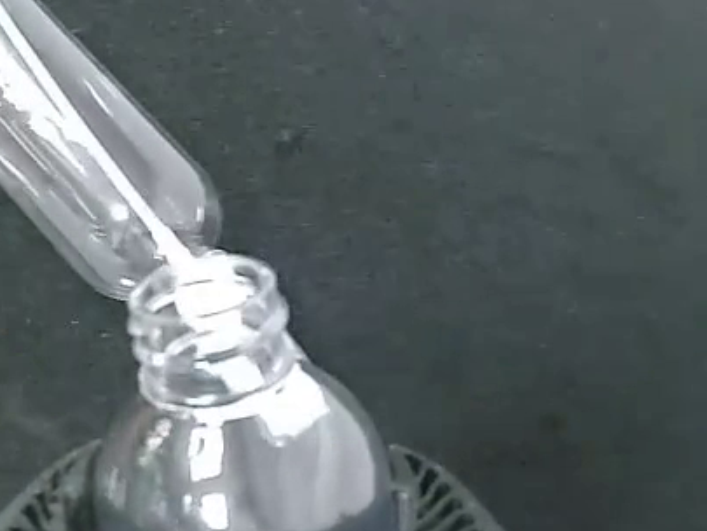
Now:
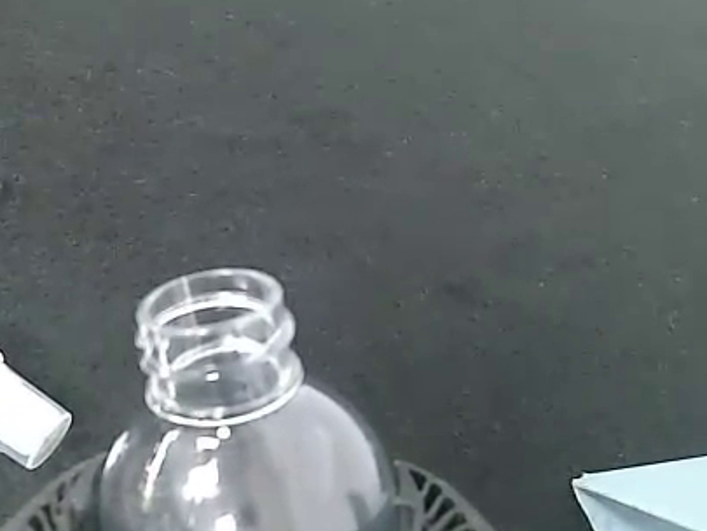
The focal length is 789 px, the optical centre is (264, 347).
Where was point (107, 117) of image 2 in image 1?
[407, 91]
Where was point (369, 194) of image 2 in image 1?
[663, 242]
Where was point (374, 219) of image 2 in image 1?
[664, 269]
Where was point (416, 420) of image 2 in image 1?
[668, 496]
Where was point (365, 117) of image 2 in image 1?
[675, 159]
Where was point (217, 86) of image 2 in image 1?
[525, 86]
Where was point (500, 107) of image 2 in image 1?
out of view
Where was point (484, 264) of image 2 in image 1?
out of view
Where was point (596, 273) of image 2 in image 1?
out of view
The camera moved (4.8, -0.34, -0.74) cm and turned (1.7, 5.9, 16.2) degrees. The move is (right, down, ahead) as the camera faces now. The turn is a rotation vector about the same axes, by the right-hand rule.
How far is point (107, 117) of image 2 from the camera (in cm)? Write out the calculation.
Match in image 1: (407, 91)
Lens distortion: small
With the camera's turn undone = (407, 91) rotated by (-1.7, -5.9, -16.2) degrees = (252, 101)
Disparity in x = 252 - 107 = 145 px
Pixels from centre = 252 - 264 = -12 px
Depth = (focal length × move right - pixels from centre × move ahead) / disparity = (789 × 4.8 - (-12) × (-0.74)) / 145 = (3787.2 - 8.88) / 145 = 3778.32 / 145 = 26.1 cm
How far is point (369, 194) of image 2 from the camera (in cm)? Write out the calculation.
Match in image 1: (663, 242)
Lens distortion: small
With the camera's turn undone = (663, 242) rotated by (-1.7, -5.9, -16.2) degrees = (526, 179)
Disparity in x = 526 - 369 = 157 px
Pixels from centre = 526 - 264 = 262 px
Depth = (focal length × move right - pixels from centre × move ahead) / disparity = (789 × 4.8 - 262 × (-0.74)) / 157 = (3787.2 - (-193.88)) / 157 = 3981.08 / 157 = 25.4 cm
